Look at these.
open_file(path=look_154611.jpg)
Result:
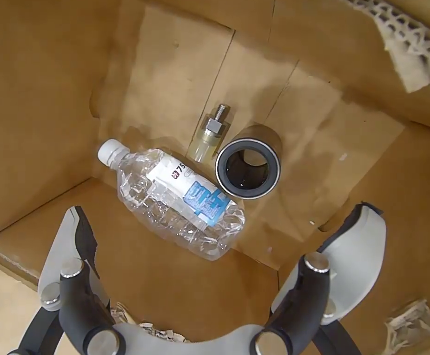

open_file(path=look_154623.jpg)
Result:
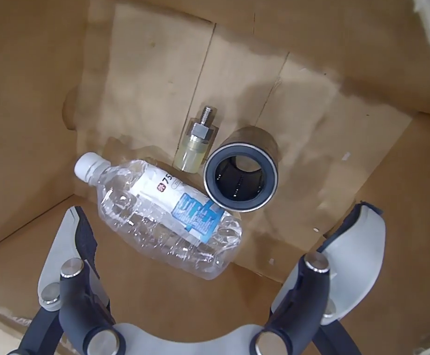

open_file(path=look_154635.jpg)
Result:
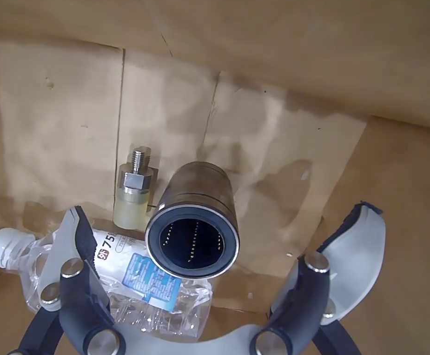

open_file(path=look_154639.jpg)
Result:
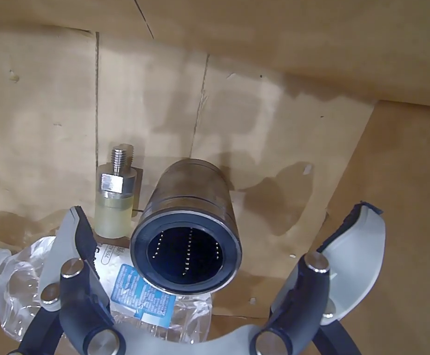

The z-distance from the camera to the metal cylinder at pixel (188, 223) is 10 cm.
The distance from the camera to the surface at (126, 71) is 13 cm.
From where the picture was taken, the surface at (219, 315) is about 22 cm away.
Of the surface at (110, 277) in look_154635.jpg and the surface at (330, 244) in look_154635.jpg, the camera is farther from the surface at (110, 277) in look_154635.jpg.
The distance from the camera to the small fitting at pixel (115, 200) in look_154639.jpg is 14 cm.
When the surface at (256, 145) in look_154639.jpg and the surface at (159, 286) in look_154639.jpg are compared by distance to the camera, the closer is the surface at (159, 286) in look_154639.jpg.
